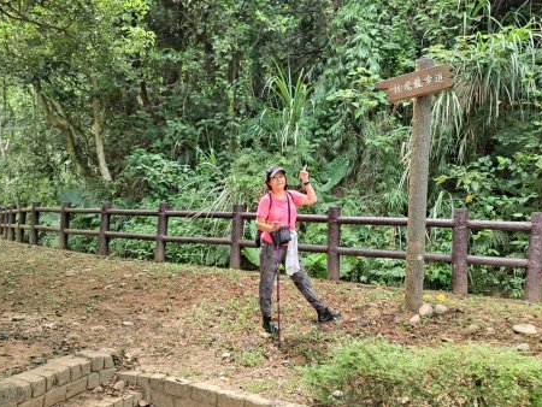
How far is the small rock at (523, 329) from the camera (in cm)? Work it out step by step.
Opposite edges: (512, 328), (537, 329)
True span ≈ 21.7 cm
Span in pixels = √((537 - 512)² + (329 - 328)²) = 25 px
Focal length ≈ 480 px
Depth = focal length × true span / span in pixels = 480 × 21.7 / 25 = 416.6 cm
